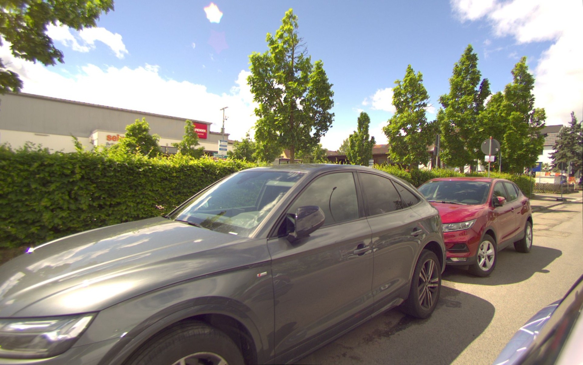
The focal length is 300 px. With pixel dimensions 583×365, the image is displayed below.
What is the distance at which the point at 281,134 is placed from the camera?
8.22 m

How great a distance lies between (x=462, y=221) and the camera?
4737 mm

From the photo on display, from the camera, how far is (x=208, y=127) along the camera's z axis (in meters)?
44.2

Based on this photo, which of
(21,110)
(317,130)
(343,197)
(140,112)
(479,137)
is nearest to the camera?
(343,197)

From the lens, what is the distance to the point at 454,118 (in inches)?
646

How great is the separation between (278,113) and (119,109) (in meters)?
35.0

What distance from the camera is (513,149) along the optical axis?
74.9 feet

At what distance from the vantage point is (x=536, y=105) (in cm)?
2355

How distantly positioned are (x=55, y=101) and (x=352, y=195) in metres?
40.2

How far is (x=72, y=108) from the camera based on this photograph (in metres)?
33.7

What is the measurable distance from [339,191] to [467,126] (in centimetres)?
1644

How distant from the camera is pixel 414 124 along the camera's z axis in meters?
12.7

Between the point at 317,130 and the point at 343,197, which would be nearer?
the point at 343,197

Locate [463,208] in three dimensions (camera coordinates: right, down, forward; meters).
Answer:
(2.88, 0.47, 4.93)

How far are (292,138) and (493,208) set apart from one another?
4760 mm

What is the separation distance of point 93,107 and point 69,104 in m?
2.29

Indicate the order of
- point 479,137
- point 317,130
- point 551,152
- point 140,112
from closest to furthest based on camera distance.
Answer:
point 317,130
point 479,137
point 140,112
point 551,152

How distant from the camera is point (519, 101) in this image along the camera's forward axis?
22955 mm

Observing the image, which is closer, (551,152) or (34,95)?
(34,95)

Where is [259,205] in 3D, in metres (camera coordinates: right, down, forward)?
(-0.36, 0.33, 3.90)

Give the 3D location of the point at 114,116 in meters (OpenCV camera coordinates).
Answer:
(-20.88, -7.19, 36.31)

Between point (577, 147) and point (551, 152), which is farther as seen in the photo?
point (551, 152)

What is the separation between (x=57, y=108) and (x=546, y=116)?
149 ft
